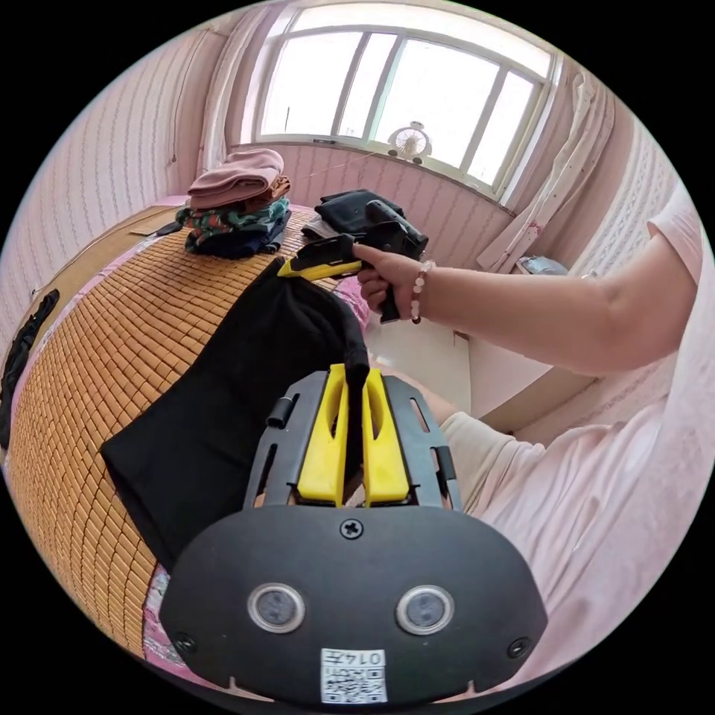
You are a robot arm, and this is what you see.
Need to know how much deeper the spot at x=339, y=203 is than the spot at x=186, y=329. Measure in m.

~0.37 meters

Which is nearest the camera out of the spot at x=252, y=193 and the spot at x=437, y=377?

The spot at x=252, y=193

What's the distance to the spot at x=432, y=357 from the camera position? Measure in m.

~1.60 meters

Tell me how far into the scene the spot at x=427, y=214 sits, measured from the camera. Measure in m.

~1.72 meters

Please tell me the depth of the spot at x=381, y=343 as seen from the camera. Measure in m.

~1.55 meters

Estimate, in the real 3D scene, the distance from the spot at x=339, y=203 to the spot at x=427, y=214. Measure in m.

~1.34 meters

